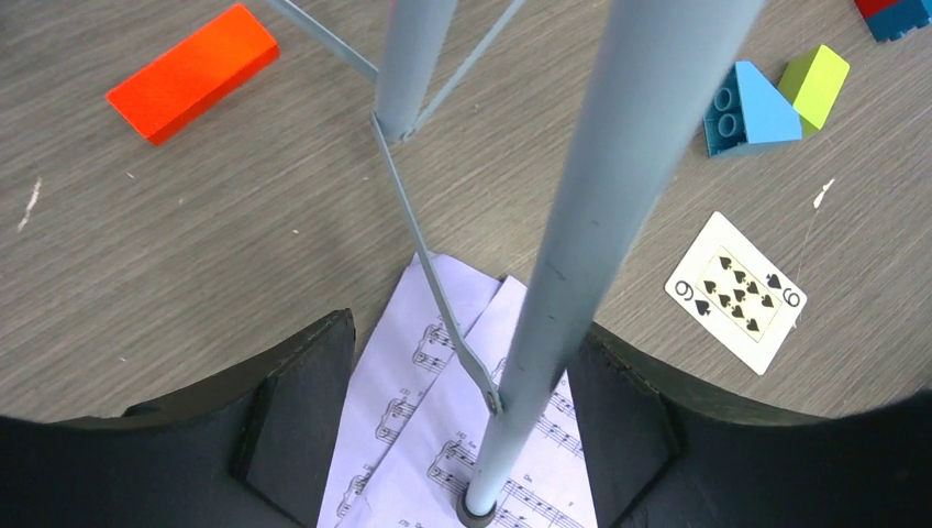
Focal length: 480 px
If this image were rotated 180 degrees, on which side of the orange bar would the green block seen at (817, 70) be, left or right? left
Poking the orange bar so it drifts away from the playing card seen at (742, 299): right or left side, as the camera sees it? right
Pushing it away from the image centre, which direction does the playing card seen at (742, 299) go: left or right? right
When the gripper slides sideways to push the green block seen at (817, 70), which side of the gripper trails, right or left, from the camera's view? left
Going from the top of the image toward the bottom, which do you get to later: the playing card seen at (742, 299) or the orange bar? the playing card
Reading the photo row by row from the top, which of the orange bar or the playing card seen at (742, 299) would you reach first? the orange bar
